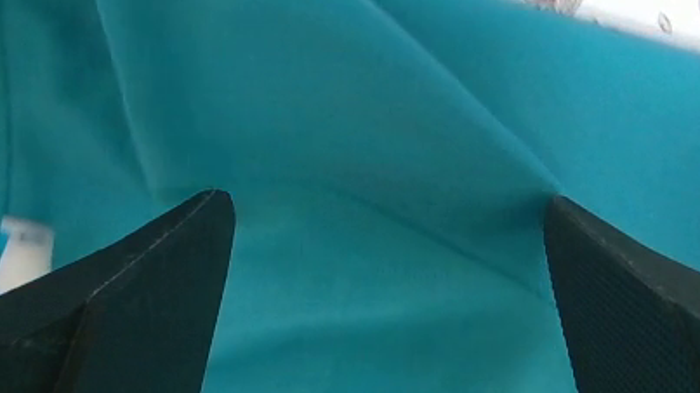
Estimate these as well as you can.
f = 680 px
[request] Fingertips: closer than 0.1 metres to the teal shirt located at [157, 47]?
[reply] Yes
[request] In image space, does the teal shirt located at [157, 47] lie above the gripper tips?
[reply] Yes
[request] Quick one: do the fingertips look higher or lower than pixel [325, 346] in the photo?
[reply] Higher
